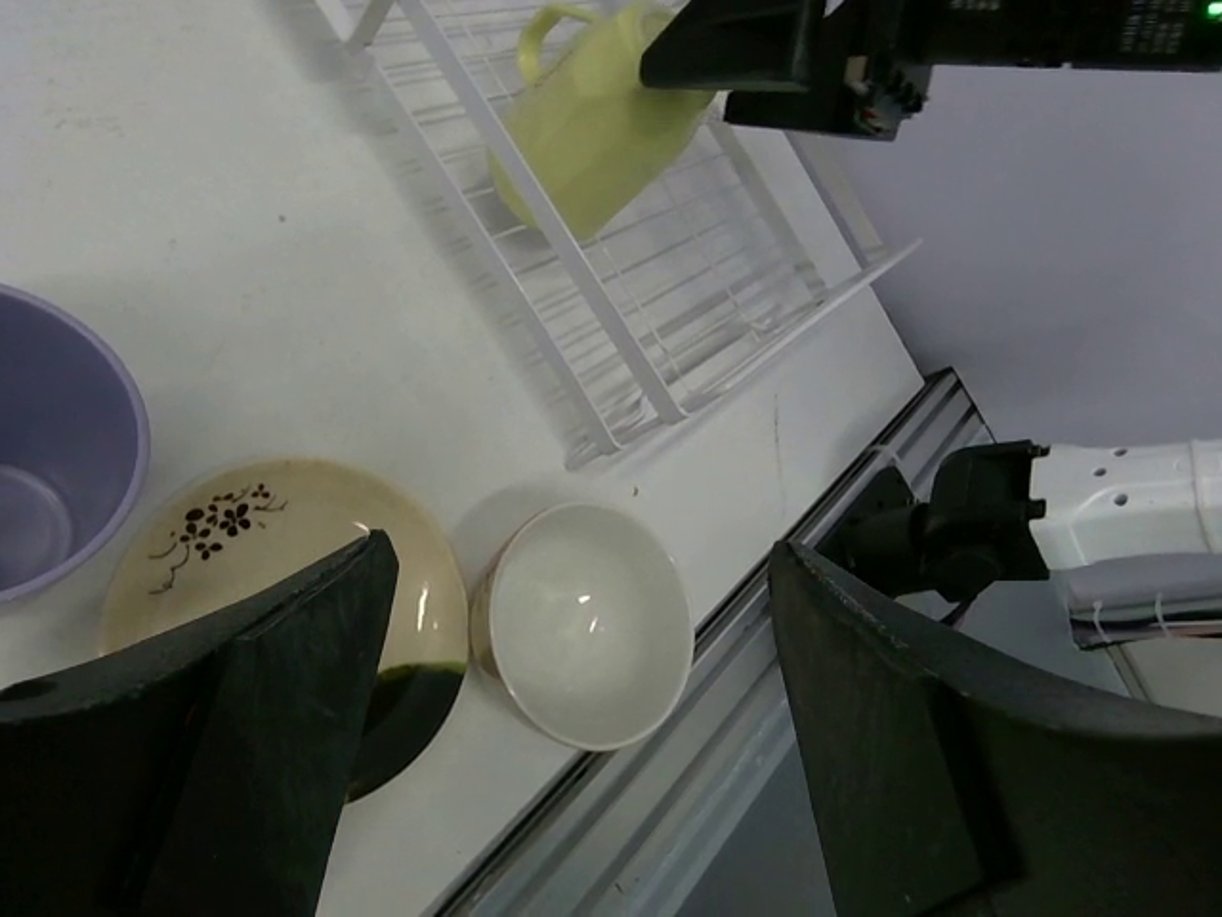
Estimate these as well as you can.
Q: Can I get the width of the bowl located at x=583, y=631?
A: About 117mm.
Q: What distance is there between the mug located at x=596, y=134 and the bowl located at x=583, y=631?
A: About 262mm.
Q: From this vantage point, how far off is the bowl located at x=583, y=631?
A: About 419mm.
